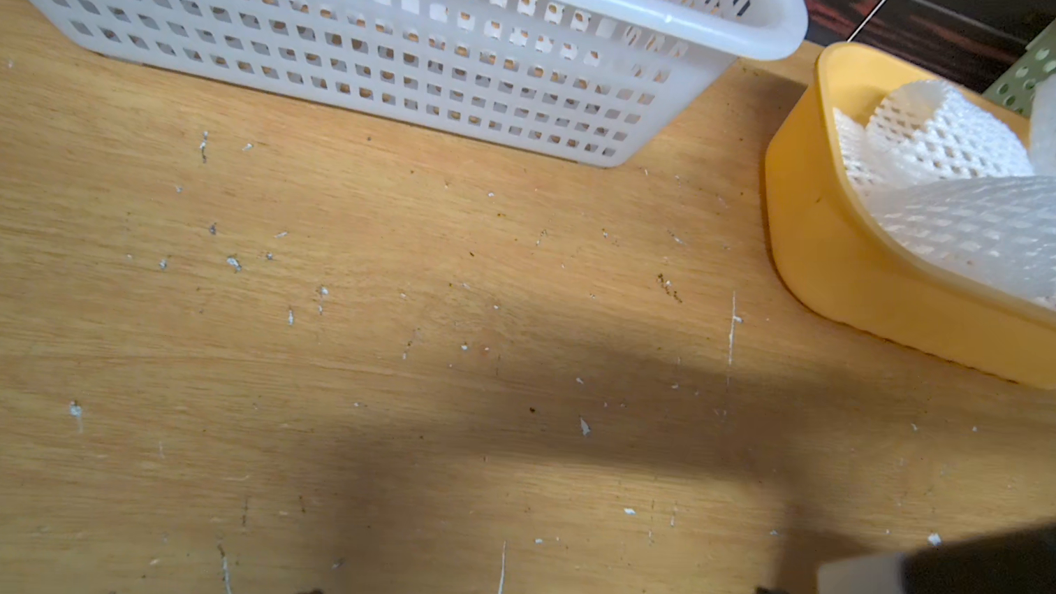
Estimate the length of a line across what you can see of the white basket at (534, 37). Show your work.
Physical size ≈ 30.6 cm
Opposite edges: (82, 45), (797, 45)
Size in the image = 797 - 82 = 715 px
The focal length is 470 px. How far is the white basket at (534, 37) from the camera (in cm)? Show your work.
Distance from the camera = focal length × physical size / size in the image = 470 × 30.6 / 715 = 20.1 cm
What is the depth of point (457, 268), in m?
0.23
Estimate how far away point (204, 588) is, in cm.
15.5
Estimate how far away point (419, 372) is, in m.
0.20
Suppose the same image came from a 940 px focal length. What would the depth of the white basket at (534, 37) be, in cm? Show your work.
Distance from the camera = focal length × physical size / size in the image = 940 × 30.6 / 715 = 40.2 cm
